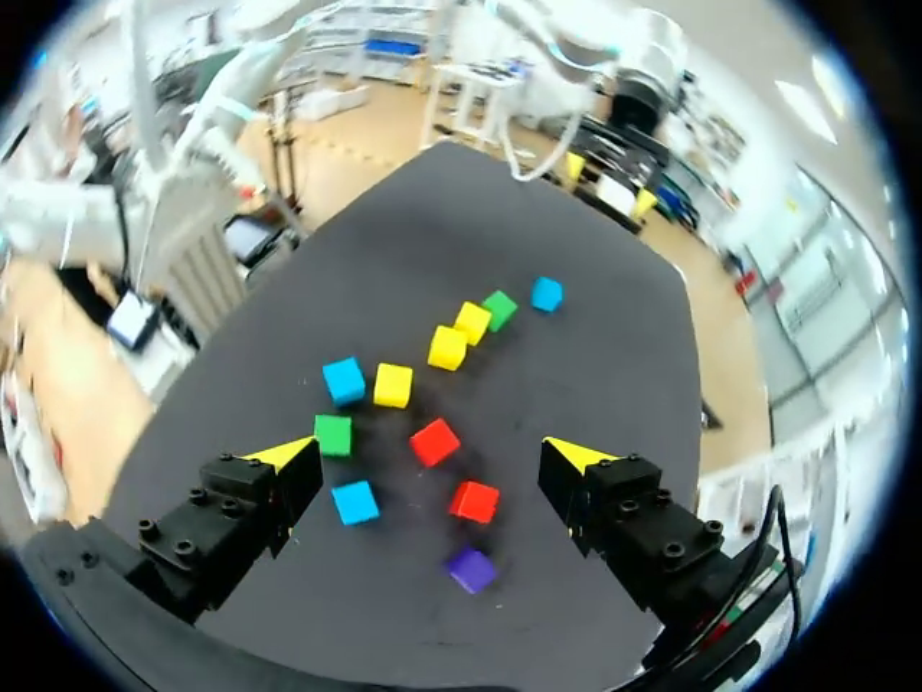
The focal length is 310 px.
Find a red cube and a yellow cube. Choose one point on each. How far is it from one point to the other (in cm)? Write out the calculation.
Red cube: pixel (434, 443), depth ≈ 24.2 cm
Yellow cube: pixel (395, 378), depth ≈ 26.4 cm
Difference across the image ≈ 6.2 cm
Depth difference = 26.4 - 24.2 = 2.2 cm
Total distance = sqrt(difference across the image^2 + depth difference^2) = sqrt(6.2^2 + 2.2^2) = 6.6 cm
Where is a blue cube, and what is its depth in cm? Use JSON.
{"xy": [353, 498], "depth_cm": 20.3}
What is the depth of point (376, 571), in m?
0.198
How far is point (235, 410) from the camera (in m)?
0.238
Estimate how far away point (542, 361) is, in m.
0.346
